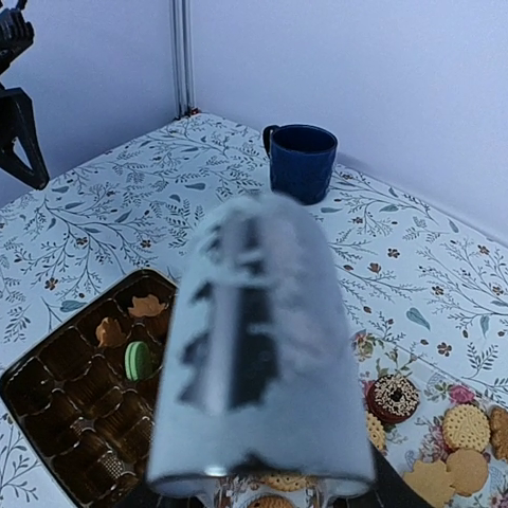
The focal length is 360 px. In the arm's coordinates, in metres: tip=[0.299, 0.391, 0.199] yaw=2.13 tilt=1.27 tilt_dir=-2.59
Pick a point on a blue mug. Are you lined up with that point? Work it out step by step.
Blue mug: at (313, 166)
Going straight down, the gripper lands at: (266, 436)
Offset right in the picture ≈ 0.068 m
Offset up in the picture ≈ 0.365 m
Picture right, in the arm's axes = (cos(yaw), sin(yaw)) = (cos(2.13), sin(2.13)) = (-0.531, 0.848)
Picture up, in the arm's axes = (-sin(yaw), cos(yaw)) = (-0.848, -0.531)
Move = offset right × picture right + offset up × picture up = 0.068 × (-0.531, 0.848) + 0.365 × (-0.848, -0.531) = (-0.346, -0.136) m
Target = tip + move = (0.299, 0.391) + (-0.346, -0.136) = (-0.047, 0.255) m
Length of the move = √((-0.346)² + (-0.136)²) = 0.372 m
Lined up (within 0.02 m)? 0.372 ≥ 0.02, so no
